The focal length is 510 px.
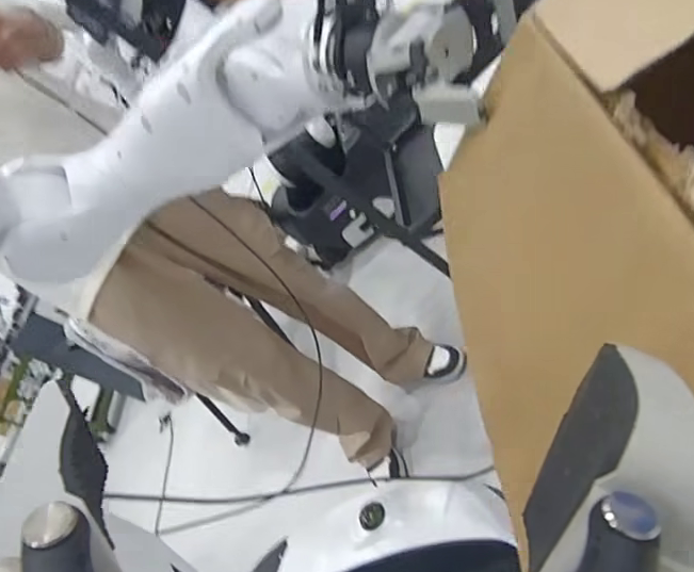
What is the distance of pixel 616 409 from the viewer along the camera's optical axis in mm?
83

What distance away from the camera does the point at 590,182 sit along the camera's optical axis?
0.713 feet

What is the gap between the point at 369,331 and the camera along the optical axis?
120.0 cm

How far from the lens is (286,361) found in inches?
41.22

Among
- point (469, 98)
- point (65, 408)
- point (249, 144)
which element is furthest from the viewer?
point (249, 144)

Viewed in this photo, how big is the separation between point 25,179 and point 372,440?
0.88m

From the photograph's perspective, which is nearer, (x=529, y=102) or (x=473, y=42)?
(x=529, y=102)

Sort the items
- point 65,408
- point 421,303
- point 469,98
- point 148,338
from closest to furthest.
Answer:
point 65,408
point 469,98
point 148,338
point 421,303

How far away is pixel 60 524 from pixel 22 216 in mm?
523

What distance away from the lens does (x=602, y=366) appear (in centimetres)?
9.4

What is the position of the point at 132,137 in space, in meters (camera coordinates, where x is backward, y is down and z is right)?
(-0.487, -0.135, -0.204)

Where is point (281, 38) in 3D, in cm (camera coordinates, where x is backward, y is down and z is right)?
(-43.4, -20.1, -5.6)

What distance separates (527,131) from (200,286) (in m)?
0.75

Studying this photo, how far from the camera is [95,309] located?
2.691 ft

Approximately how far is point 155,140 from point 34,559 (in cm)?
46.8

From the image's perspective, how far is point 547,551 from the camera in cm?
8.0

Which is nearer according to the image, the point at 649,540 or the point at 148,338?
the point at 649,540

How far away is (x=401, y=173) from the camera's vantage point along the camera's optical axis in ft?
3.73

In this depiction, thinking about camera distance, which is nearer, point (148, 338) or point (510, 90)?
point (510, 90)

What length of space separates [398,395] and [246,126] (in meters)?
0.98

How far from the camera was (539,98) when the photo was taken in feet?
0.89

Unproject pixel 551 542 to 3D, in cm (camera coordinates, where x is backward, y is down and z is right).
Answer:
(-7.9, 4.2, 3.3)

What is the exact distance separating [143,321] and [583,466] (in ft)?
2.85
